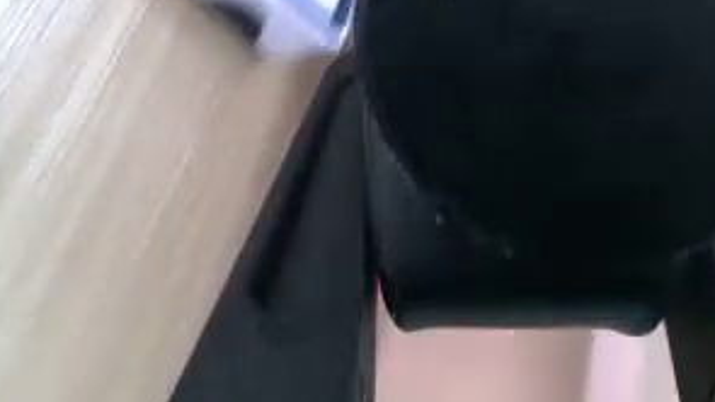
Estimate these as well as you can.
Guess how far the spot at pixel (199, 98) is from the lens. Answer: It's 52.0 cm away.
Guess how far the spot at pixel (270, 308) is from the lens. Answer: It's 8.6 cm away.
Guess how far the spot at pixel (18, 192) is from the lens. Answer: It's 41.9 cm away.
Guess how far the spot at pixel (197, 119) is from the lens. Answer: It's 51.8 cm away.
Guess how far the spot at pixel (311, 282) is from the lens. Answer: It's 8.9 cm away.
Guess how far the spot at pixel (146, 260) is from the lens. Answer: It's 48.7 cm away.
